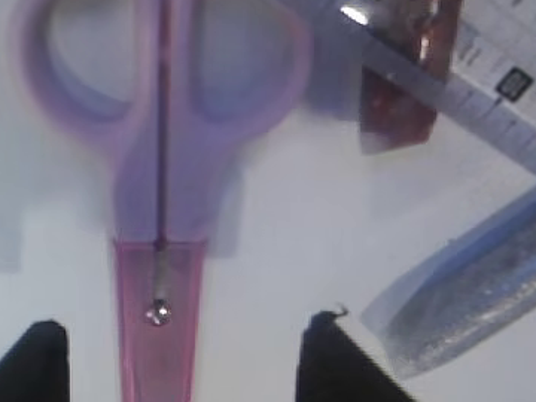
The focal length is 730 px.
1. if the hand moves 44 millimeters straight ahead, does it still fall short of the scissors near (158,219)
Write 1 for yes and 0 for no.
0
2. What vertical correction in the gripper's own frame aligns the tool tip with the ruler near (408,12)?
Up 56 millimeters.
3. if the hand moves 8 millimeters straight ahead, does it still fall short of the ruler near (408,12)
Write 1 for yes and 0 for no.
1
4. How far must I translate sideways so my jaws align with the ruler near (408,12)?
Right 36 millimeters.
